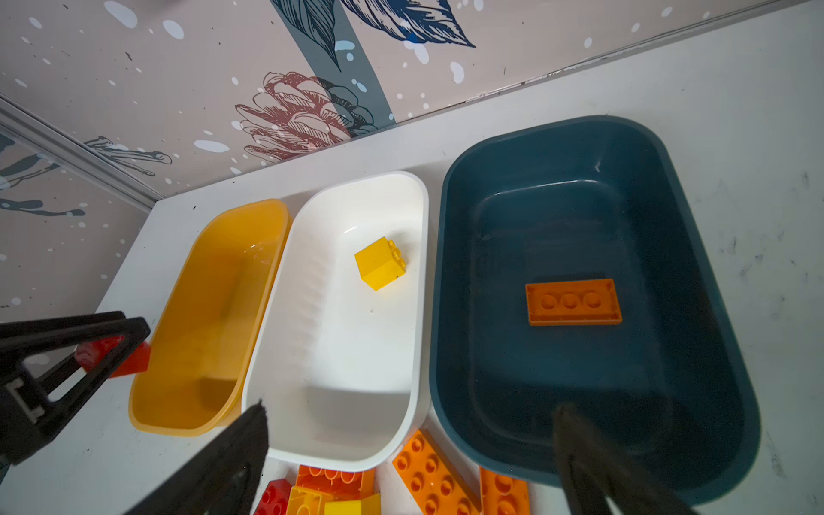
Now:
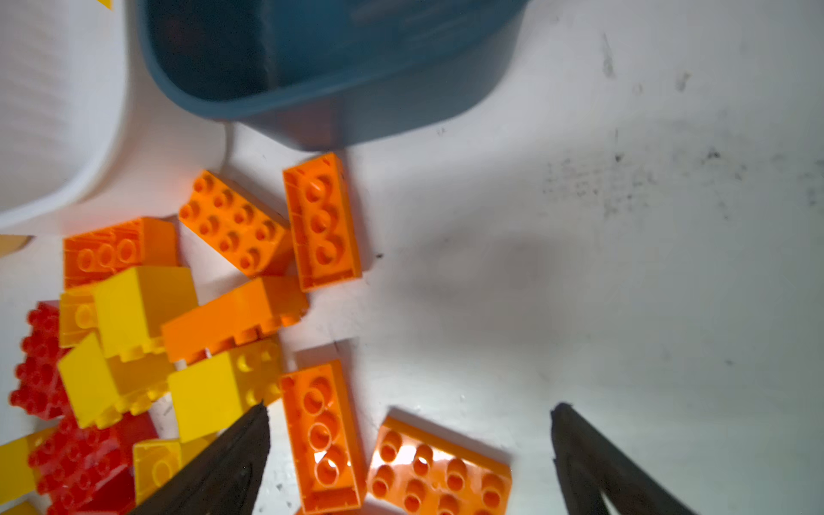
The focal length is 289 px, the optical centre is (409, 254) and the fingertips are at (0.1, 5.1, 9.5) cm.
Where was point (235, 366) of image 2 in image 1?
out of view
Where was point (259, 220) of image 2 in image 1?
[459, 495]
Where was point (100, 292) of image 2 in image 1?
[330, 506]
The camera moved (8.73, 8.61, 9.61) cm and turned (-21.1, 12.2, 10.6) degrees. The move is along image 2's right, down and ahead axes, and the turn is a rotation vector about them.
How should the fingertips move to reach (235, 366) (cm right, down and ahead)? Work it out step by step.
Same point in image 1: out of view, so can't triangulate
Depth ≈ 14.0 cm
Right of the camera ≈ -8.4 cm
Down from the camera ≈ 5.1 cm
From the fingertips = (right, down, depth) - fingertips = (-8.4, 5.1, 14.0) - (0.1, 5.1, 9.5) = (-8.5, 0.0, 4.5) cm
Would the fingertips close on that exact spot? no
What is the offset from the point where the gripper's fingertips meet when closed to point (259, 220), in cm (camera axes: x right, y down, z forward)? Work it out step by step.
Same point in image 1: (459, 495)
Lens distortion: small
Without the rotation = (459, 495) rotated by (21.1, -12.2, -10.6) degrees = (419, 344)
Parallax in x = 419 - 259 = 160 px
Pixels from centre = 419 - 409 = 10 px
Depth = (focal length * move right - pixels from centre * move ahead) / parallax = (289 * 8.73 - 10 * 9.61) / 160 = (2522.97 - 96.1) / 160 = 2426.87 / 160 = 15.2 cm
Right of the camera = (x - centre x) * depth / focal length = (259 - 409) * 15.2 / 289 = -7.9 cm
Down from the camera = (y - centre y) * depth / focal length = (220 - 254) * 15.2 / 289 = -1.8 cm
From the fingertips = (right, down, depth) - fingertips = (-7.9, -1.8, 15.2) - (0.1, 5.1, 9.5) = (-8.0, -6.9, 5.7) cm
Would the fingertips close on that exact spot? no
